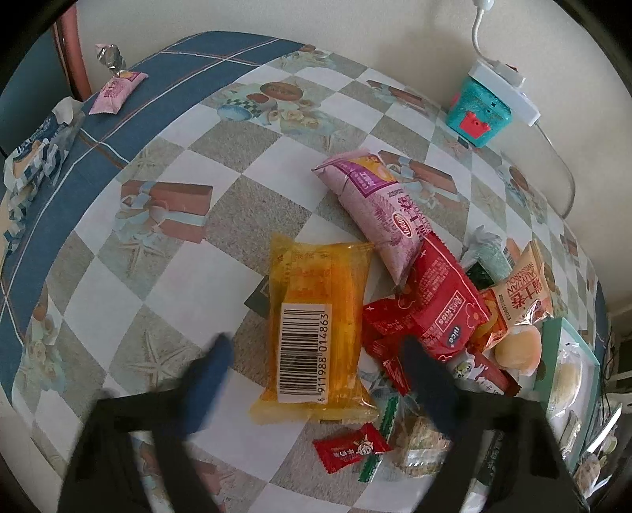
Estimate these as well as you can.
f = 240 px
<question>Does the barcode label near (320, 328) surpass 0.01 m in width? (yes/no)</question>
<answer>yes</answer>
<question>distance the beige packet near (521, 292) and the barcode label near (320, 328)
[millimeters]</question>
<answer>Straight line: 149 mm.</answer>
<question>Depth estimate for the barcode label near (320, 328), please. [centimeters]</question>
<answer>Around 11.2 cm.</answer>
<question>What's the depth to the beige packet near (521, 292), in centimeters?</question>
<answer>The depth is 12.8 cm.</answer>
